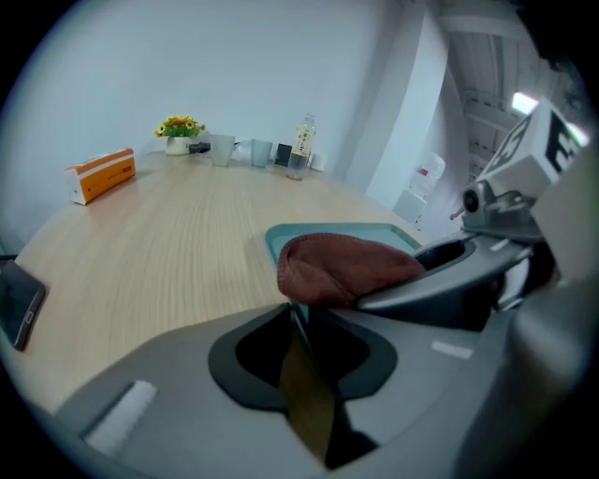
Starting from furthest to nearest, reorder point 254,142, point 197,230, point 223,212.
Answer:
point 254,142
point 223,212
point 197,230

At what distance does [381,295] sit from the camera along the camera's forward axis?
0.238 ft

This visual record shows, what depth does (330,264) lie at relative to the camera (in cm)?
9.4

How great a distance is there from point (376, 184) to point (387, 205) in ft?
1.17

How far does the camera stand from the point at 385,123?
759 mm

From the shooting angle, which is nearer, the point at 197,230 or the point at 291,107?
the point at 197,230

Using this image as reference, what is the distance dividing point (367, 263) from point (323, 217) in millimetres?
197

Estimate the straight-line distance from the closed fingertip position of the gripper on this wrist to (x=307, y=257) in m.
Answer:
0.04

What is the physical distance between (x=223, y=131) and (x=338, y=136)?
0.77m

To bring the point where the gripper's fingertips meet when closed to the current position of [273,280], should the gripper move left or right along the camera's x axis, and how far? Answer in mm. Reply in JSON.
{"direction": "left", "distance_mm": 32}

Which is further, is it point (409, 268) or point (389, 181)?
point (389, 181)

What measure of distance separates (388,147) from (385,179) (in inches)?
10.01

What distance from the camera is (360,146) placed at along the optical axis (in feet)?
3.17

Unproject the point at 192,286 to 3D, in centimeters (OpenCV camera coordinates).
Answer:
(-9.1, 4.3, 10.0)

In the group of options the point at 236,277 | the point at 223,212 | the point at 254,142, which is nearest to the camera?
the point at 236,277

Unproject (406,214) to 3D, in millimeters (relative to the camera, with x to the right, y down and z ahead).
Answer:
(1297, -269, 1449)

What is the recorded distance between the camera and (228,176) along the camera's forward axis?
0.34m

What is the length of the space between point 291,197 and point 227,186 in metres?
0.14

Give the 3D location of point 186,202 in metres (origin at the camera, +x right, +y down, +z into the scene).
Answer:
(-0.186, -0.057, 0.194)

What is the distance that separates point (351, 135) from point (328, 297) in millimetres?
1227

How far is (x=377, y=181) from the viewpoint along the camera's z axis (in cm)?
96.2

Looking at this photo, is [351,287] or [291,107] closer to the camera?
[351,287]

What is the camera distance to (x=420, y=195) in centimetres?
130.3

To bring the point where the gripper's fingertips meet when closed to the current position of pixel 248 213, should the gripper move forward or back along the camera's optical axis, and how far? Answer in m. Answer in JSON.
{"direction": "forward", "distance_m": 0.105}

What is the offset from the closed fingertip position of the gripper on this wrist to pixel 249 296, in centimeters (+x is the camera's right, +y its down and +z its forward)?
(-5.0, -0.3, 0.2)

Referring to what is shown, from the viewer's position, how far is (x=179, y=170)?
11.79 inches

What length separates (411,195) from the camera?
136.0 centimetres
